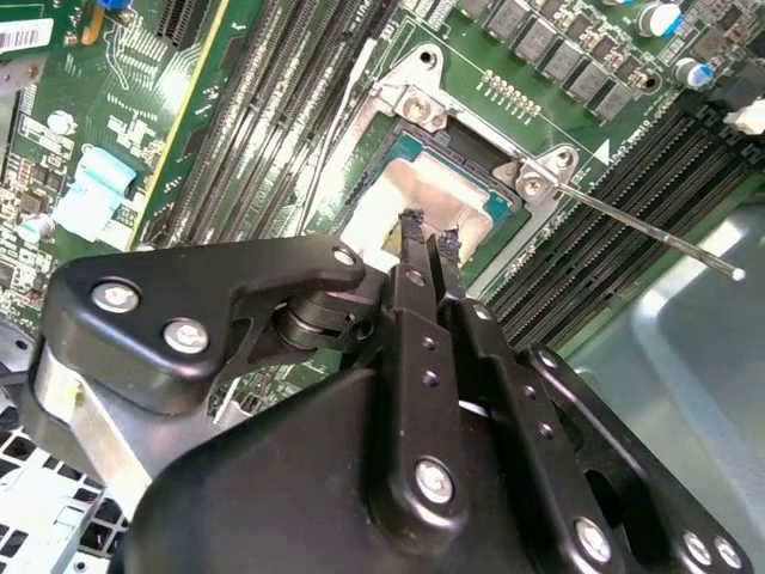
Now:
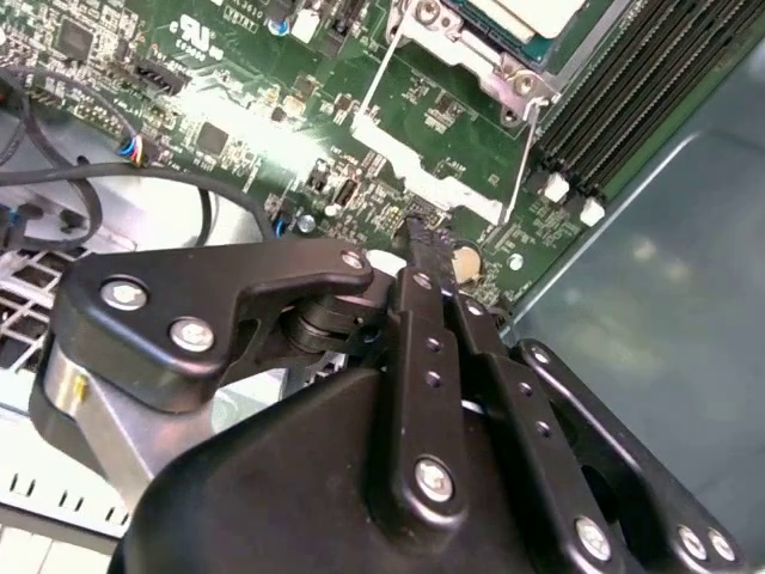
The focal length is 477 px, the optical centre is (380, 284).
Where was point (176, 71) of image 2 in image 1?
hidden
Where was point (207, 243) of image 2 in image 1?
hidden
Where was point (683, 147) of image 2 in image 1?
hidden
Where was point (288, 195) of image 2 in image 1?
hidden
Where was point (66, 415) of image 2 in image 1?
on the gripper
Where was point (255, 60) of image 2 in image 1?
hidden
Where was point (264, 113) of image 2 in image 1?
hidden
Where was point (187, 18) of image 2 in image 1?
hidden
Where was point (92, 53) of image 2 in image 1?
[14, 281]
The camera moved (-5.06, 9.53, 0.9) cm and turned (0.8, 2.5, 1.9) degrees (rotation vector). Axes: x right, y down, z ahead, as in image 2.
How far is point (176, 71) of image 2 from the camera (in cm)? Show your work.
Same point in image 1: hidden, so can't triangulate
Depth by eye ≈ 18.4 cm
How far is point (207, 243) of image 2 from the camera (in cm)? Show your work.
Same point in image 1: hidden, so can't triangulate
Depth by eye ≈ 23.9 cm
